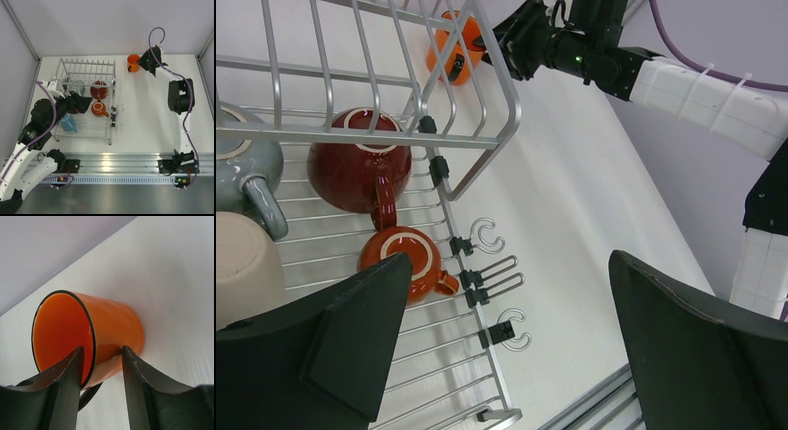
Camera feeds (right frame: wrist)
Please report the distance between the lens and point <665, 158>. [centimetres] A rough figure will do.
86
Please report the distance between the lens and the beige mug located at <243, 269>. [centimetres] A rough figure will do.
23
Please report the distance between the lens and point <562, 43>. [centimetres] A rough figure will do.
49
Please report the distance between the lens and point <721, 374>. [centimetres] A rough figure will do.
7
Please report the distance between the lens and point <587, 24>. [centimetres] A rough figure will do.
45
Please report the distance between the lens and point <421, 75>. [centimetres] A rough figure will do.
59
